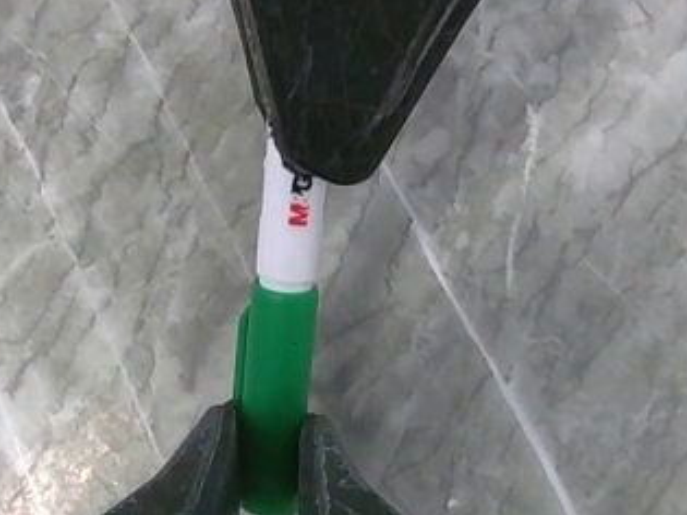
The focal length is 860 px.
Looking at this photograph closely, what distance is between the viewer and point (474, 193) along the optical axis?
8.11 inches

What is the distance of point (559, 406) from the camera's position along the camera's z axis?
19.8 centimetres

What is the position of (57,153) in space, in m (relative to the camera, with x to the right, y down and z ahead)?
(-0.067, -0.024, 0.199)

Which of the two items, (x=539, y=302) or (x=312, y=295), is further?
(x=539, y=302)

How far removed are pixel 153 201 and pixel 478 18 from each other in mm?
90

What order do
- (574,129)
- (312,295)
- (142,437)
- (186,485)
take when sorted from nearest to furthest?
1. (186,485)
2. (312,295)
3. (142,437)
4. (574,129)

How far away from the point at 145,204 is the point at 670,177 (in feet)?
0.412

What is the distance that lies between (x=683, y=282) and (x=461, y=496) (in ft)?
0.242

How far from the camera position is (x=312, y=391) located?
0.636 ft

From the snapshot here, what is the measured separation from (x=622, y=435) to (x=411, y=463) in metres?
0.050

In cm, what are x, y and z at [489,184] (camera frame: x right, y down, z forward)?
(3.5, -1.7, 20.7)

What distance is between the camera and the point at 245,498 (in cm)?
14.3

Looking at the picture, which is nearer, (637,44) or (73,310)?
(73,310)

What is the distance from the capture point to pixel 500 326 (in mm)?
200

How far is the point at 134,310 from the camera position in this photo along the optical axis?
7.64 inches

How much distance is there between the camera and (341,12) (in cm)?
11.3

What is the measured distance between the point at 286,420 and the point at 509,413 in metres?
0.074

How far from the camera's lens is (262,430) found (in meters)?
0.141

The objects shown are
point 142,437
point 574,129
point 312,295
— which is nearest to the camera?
point 312,295

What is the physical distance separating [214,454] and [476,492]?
0.307ft

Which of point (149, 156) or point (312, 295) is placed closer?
point (312, 295)

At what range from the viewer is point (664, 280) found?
20.6 centimetres

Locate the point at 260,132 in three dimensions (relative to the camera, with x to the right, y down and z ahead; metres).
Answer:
(-0.020, -0.029, 0.204)
